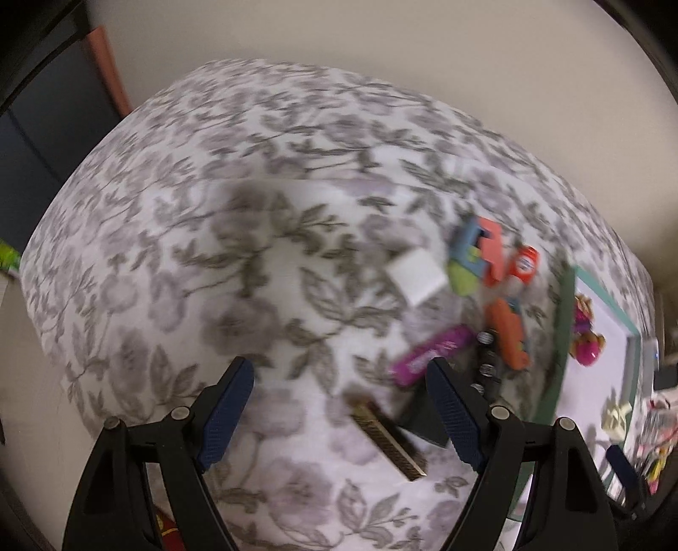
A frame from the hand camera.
Prompt: I want to know how far the spot at pixel (142, 303) is from the spot at pixel (306, 270). I need it in millimeters. Write numbers in words.
Response: one hundred seventy-six millimetres

Prompt: Could you figure out which of the spot at pixel (153, 221) and the spot at pixel (550, 357) is farther away?
Response: the spot at pixel (153, 221)

Prompt: What's the depth of the spot at pixel (387, 97) in this frame (millimeters)? Write numbers in words.
Response: three hundred thirty-eight millimetres

Prompt: depth of the spot at pixel (142, 303) relative to the spot at pixel (361, 484), how much more
I need it in millimeters. Write numbers in words.
Response: forty millimetres

Prompt: How far away does the spot at pixel (223, 493) sit from the point where this was shot (millimeters)? Write numbers in words.
Response: one hundred fifty-eight millimetres

Prompt: Work out how far the spot at pixel (306, 270) is from the camera's viewpoint. I need it in millimeters. Write numbers in words.
Response: two hundred thirty millimetres

